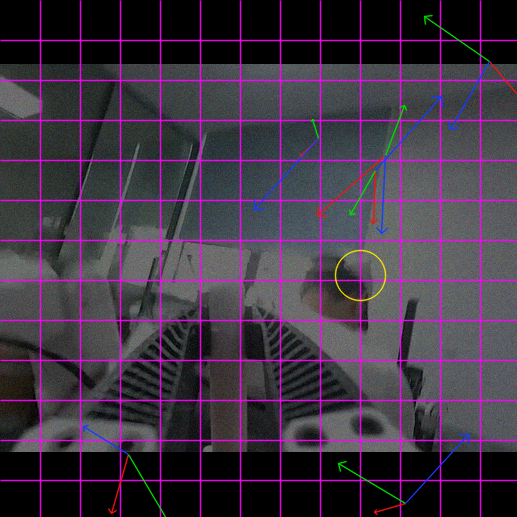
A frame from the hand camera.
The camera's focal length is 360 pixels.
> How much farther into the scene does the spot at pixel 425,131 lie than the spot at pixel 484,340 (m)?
Close to 0.54 m.
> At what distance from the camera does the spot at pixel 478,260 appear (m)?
Roughly 2.00 m.
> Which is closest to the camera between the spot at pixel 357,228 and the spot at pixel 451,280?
The nearer one is the spot at pixel 451,280.
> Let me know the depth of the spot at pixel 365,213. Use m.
Roughly 2.49 m.
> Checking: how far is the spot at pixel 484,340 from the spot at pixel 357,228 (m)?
My estimate is 1.01 m.
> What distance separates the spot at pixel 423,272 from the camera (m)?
Maybe 2.15 m.
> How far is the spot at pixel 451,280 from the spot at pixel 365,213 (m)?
Just about 0.71 m.
